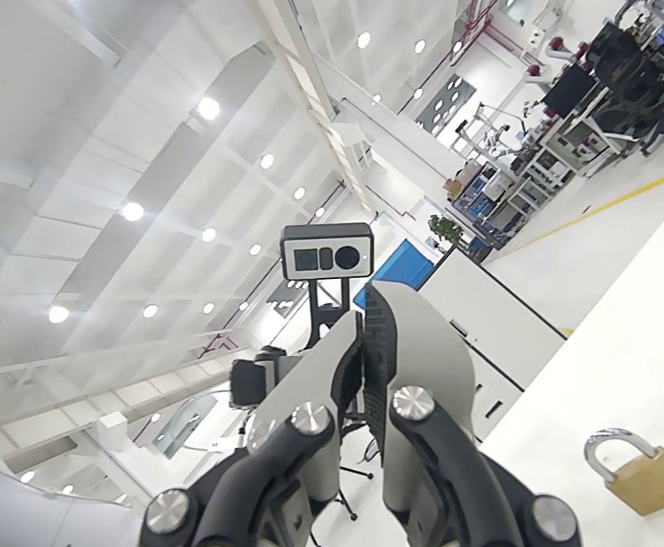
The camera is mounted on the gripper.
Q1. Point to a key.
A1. I don't see a key.

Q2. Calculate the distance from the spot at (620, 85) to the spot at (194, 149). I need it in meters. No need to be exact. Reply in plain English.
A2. Straight line: 4.1 meters.

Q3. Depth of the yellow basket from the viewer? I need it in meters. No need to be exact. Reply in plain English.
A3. This image doesn't seem to have a yellow basket in it.

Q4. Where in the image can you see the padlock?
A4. (644, 476)

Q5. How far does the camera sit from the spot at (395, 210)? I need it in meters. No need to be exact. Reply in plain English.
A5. Roughly 6.3 meters.

